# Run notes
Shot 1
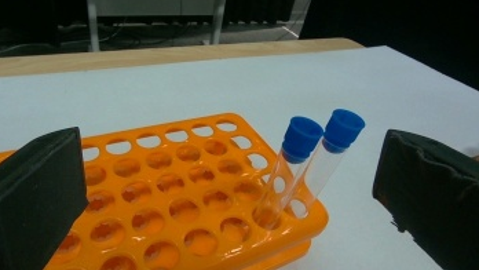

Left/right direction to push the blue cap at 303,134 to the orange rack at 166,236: left.
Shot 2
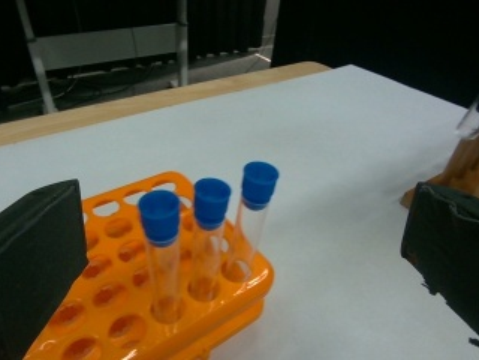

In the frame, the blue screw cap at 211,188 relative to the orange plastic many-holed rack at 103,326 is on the right.
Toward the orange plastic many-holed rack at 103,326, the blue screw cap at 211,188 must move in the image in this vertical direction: down.
